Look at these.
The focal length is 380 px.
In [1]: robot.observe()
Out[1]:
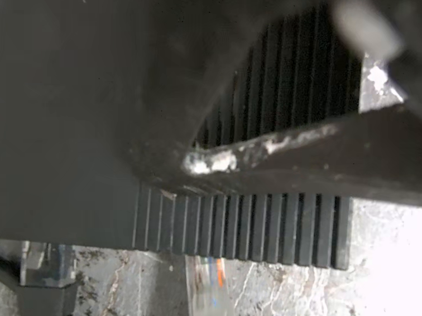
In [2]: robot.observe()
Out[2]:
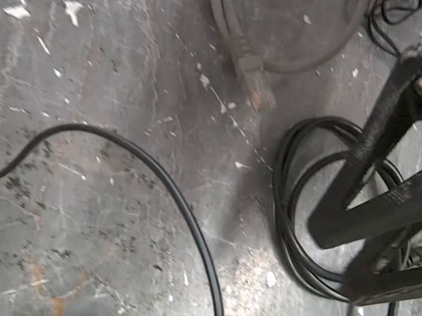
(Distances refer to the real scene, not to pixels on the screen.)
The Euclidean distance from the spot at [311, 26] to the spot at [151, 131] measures 5.0 in.
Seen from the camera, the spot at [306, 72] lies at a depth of 9.7 in.
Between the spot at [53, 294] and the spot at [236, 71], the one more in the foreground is the spot at [53, 294].
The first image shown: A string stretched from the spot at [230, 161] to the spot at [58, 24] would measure 2.3 in.
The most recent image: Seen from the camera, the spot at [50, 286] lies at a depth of 6.6 in.
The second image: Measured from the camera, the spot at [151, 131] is 7.9 in away.
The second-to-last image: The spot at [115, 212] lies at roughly 3.6 in from the camera.
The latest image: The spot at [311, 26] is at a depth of 10.0 in.
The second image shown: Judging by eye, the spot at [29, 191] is 6.8 in from the camera.
